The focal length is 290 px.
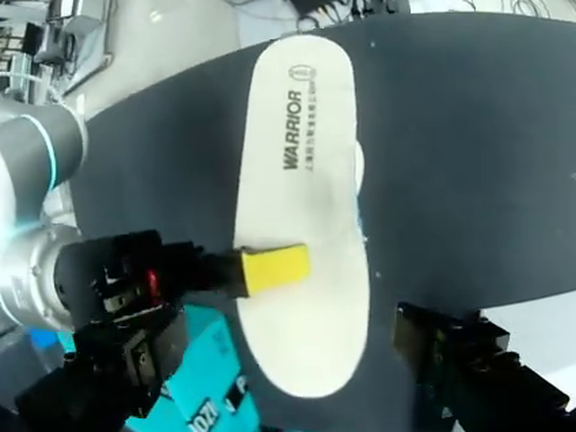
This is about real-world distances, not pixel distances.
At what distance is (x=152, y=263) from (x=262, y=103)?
0.387ft

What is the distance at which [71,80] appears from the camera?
1422 mm

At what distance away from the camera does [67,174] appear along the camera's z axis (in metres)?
0.26

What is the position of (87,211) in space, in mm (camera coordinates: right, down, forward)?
(-447, -7, 526)

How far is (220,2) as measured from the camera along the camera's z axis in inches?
41.12

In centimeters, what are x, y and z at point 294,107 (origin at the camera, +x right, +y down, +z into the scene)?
(0.4, -6.6, 16.7)

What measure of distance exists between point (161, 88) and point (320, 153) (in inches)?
13.78

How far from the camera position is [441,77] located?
0.26 meters

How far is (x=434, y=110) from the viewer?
27.2cm

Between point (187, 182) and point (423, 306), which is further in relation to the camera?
point (187, 182)

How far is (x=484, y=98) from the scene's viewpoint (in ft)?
0.81

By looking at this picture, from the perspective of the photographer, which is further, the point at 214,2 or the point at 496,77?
the point at 214,2

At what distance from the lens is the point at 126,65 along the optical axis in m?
1.31

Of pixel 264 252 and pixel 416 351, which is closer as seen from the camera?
pixel 416 351

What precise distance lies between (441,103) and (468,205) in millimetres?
119

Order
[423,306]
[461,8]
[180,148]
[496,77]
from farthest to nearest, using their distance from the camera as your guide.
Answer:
1. [461,8]
2. [180,148]
3. [423,306]
4. [496,77]

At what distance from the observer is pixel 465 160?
272mm

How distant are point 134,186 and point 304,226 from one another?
397 mm

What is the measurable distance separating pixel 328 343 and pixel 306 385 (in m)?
0.04

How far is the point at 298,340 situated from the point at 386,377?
0.29m

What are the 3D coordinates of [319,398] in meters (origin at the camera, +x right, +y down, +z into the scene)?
(0.053, 0.316, 0.420)

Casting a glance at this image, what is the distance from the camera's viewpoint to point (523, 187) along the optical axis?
0.25 meters

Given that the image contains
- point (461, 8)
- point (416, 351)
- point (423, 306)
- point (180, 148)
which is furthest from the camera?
point (461, 8)
